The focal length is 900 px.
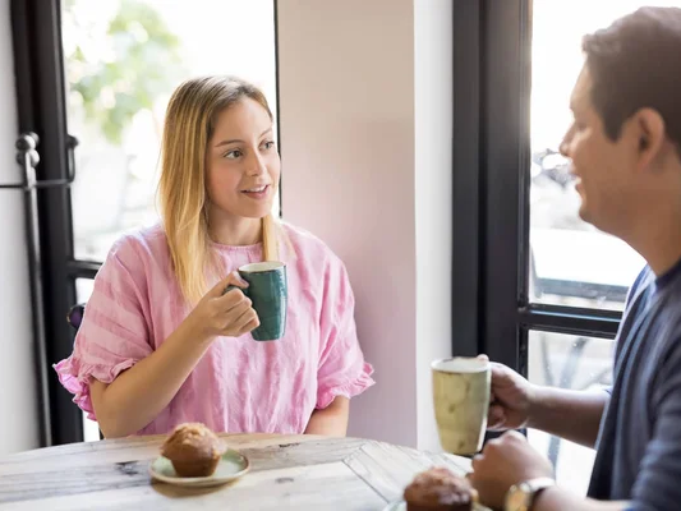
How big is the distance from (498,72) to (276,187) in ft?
1.81

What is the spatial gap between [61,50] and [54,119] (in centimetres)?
21

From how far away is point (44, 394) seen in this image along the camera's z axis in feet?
8.92

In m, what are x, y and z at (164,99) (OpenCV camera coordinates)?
(-0.51, -0.45, 2.58)

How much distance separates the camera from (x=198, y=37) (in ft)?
8.02

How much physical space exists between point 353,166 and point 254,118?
259 mm

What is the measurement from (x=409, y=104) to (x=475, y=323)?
54 centimetres

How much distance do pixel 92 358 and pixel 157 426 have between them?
0.63 ft

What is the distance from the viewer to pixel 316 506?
130 cm

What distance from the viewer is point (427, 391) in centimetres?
200

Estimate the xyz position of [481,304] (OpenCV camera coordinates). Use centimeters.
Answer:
(33, 11, 207)

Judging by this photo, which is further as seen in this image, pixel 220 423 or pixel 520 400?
pixel 220 423

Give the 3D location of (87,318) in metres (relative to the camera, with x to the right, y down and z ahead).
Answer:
(-0.52, 0.13, 1.85)

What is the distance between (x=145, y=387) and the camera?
171 cm

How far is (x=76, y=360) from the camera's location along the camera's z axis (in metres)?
1.86

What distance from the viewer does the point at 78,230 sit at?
2.81 m

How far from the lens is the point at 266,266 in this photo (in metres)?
1.60

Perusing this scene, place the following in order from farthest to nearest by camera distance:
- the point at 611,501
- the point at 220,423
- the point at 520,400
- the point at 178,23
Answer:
1. the point at 178,23
2. the point at 220,423
3. the point at 520,400
4. the point at 611,501

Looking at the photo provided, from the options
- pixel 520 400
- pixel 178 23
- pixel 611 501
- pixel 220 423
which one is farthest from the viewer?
pixel 178 23

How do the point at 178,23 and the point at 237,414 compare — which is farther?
the point at 178,23

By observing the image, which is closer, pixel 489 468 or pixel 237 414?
pixel 489 468

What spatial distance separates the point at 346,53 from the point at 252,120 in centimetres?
28

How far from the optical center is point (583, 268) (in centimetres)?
194
